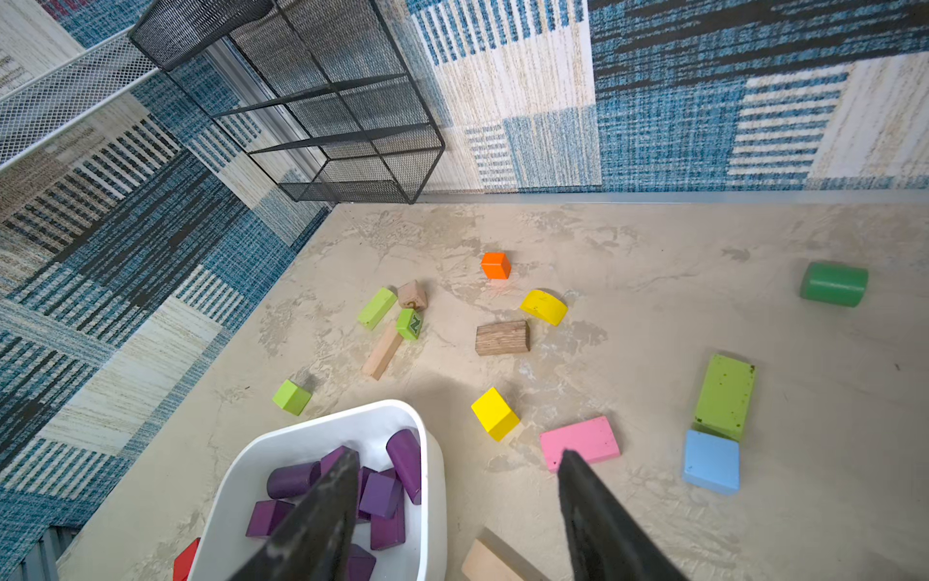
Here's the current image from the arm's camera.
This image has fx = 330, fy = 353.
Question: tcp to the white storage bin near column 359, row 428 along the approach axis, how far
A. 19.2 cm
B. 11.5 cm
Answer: A

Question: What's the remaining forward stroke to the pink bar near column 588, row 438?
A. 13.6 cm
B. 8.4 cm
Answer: A

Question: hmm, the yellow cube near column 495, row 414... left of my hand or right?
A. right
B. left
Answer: A

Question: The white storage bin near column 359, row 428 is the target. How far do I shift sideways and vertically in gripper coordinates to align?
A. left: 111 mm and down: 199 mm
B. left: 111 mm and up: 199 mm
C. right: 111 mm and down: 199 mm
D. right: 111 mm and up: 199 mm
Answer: A

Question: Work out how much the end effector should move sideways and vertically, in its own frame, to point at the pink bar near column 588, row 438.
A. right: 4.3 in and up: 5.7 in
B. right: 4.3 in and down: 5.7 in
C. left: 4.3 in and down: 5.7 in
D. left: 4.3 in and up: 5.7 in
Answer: B

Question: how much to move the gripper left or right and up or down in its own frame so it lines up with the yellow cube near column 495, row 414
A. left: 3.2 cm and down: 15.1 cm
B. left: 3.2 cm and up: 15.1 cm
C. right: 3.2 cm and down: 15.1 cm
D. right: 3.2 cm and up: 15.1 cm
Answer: C

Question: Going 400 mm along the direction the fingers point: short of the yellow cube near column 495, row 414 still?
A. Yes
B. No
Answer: B

